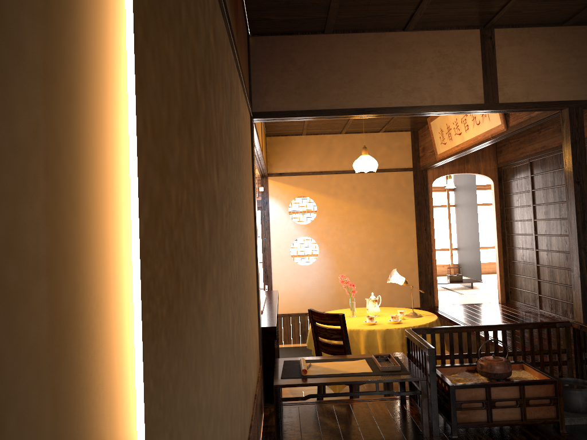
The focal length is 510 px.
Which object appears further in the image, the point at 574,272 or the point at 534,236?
the point at 534,236

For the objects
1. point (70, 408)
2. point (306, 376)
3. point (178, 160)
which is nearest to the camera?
point (70, 408)

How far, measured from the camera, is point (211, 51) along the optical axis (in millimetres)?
1478

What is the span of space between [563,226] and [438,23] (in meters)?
3.49

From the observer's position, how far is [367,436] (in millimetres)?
2934

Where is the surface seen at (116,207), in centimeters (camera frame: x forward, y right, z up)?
(77, -27, 0)

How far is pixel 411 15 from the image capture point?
339 centimetres

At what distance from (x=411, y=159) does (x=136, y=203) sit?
4903mm

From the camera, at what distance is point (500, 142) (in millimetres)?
7427

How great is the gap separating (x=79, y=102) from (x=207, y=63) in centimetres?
79

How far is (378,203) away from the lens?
7.48 m

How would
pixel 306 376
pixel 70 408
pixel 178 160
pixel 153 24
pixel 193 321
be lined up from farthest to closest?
pixel 306 376 → pixel 193 321 → pixel 178 160 → pixel 153 24 → pixel 70 408

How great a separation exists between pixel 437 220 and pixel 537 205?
9.62 metres

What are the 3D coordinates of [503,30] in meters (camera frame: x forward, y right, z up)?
(3.65, 1.50, 1.25)

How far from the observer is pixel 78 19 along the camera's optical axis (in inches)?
25.2

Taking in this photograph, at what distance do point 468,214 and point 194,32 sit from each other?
34.6 feet

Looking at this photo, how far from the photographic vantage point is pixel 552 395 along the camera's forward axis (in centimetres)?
289

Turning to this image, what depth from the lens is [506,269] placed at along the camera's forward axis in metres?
7.46

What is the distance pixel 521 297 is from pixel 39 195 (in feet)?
24.8

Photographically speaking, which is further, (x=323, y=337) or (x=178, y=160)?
(x=323, y=337)

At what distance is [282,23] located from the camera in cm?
343

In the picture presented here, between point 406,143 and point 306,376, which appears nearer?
point 306,376

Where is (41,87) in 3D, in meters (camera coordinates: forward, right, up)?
(0.53, -0.26, 0.12)
